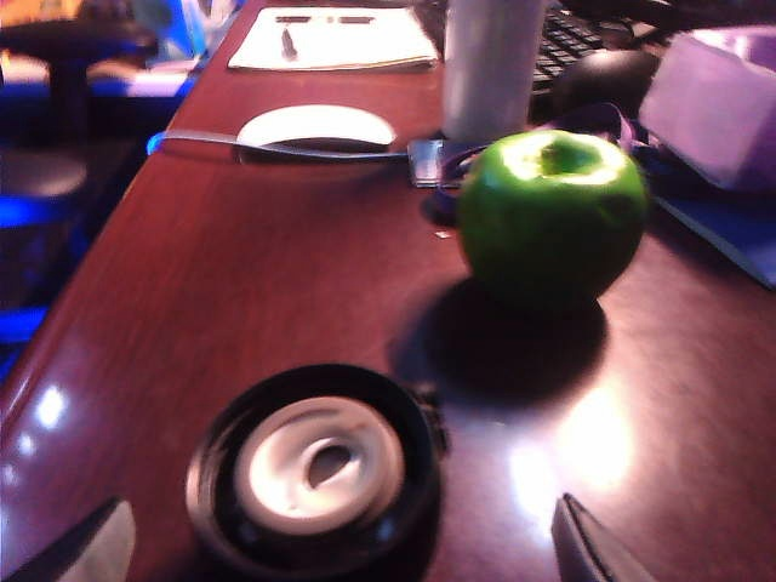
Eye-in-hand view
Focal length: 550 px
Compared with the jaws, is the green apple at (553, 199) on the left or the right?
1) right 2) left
1
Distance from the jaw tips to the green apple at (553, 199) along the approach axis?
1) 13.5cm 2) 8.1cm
1
